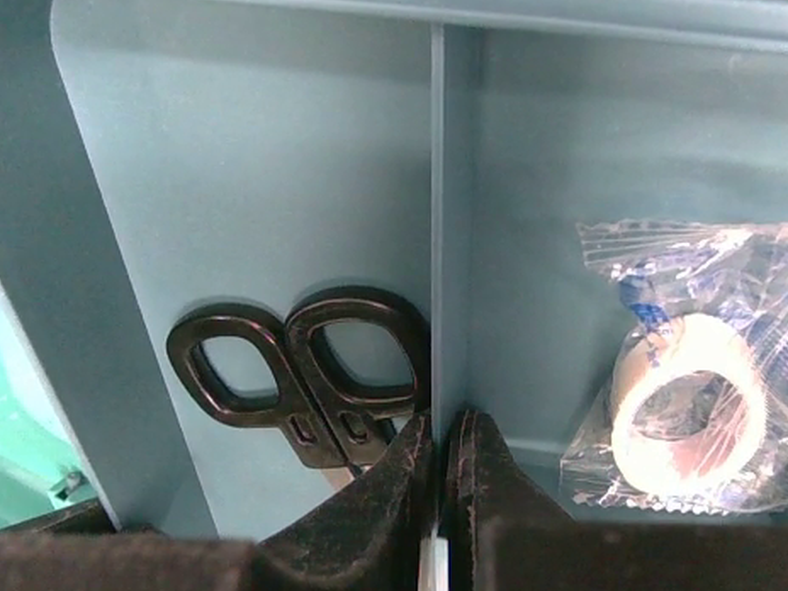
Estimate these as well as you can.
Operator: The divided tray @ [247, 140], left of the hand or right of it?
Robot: left
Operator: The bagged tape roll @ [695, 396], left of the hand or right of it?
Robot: right
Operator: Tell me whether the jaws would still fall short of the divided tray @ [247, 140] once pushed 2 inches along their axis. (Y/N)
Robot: N
